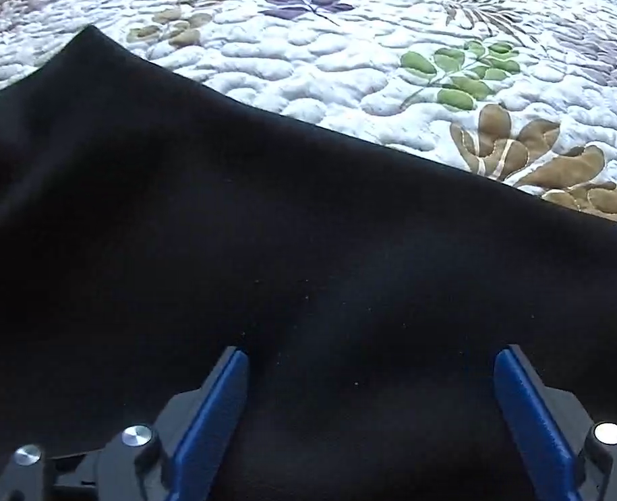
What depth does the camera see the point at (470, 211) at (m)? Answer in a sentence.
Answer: The distance from the camera to the point at (470, 211) is 0.14 m.
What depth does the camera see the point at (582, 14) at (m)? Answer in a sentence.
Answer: The distance from the camera to the point at (582, 14) is 0.29 m.
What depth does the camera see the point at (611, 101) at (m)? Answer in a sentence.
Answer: The distance from the camera to the point at (611, 101) is 0.20 m.
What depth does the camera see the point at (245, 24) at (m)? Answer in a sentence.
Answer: The distance from the camera to the point at (245, 24) is 0.23 m.
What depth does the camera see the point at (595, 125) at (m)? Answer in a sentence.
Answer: The distance from the camera to the point at (595, 125) is 0.19 m.
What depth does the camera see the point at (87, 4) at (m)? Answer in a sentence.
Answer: The distance from the camera to the point at (87, 4) is 0.27 m.
